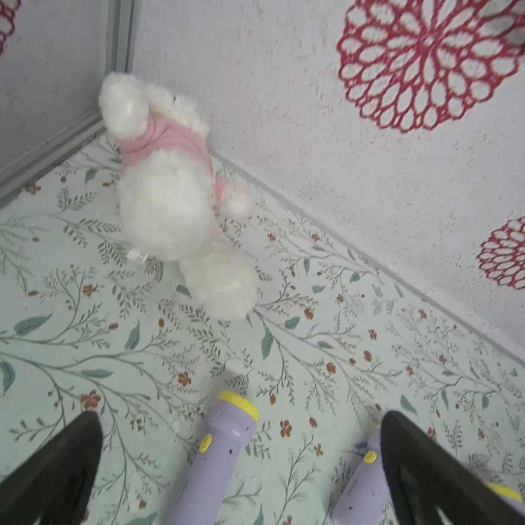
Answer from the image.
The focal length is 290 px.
[request] to get to the plush, which way does the gripper go and how far on each axis
Answer in a sentence.
[reply] In the end effector's own frame, reaching the plush takes a move of 5.1 centimetres left, 3.8 centimetres up and 13.7 centimetres forward.
[request] How far forward is the lilac flashlight seen at (234, 416), measured from the fingertips along where the gripper points? Answer in a sentence.
[reply] In the pointing direction, the distance still to close between the jaws and the lilac flashlight seen at (234, 416) is 12.2 centimetres.
[request] How far do I need to slide sideways to line up with the lilac flashlight seen at (234, 416)? Answer in a sentence.
[reply] The arm's lateral step to align the jaws with the lilac flashlight seen at (234, 416) is 1.0 centimetres left.
